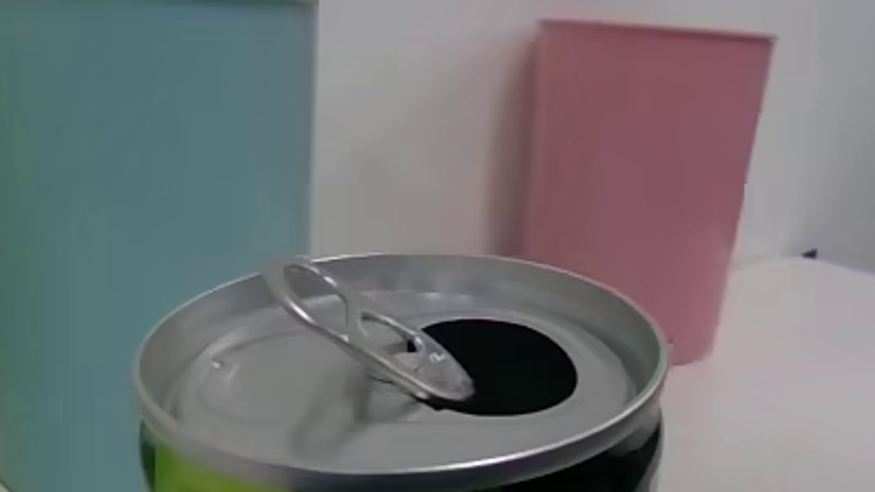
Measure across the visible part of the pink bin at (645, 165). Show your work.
Physical size ≈ 14.7 cm
Opposite edges: (530, 162), (740, 203)
Size in the image = √((740 - 530)² + (203 - 162)²) = 214 px
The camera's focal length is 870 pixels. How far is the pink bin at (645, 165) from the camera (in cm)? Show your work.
Distance = focal length · physical size / size in the image = 870 · 14.7 / 214 = 59.8 cm
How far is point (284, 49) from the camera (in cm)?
35.5
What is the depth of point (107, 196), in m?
0.338
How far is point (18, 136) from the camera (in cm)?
33.1
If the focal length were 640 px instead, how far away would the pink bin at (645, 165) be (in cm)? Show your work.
Distance = focal length · physical size / size in the image = 640 · 14.7 / 214 = 44.0 cm
